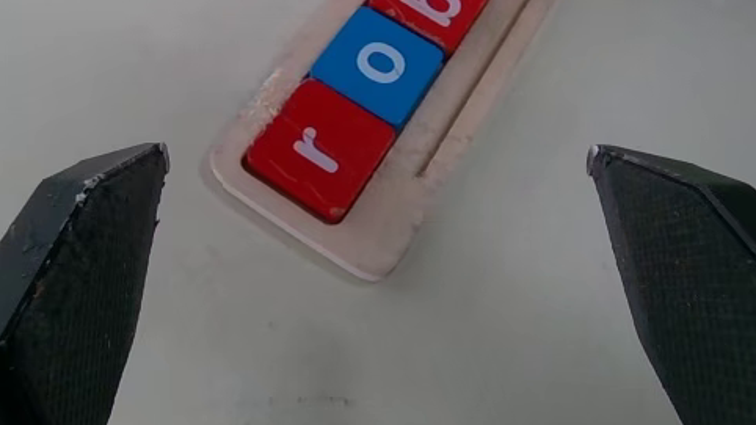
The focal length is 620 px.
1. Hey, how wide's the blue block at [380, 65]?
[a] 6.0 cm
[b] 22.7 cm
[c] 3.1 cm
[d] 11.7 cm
[c]
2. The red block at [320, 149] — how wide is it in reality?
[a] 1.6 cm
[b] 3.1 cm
[b]
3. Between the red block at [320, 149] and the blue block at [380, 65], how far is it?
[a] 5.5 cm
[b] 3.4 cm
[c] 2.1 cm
[b]
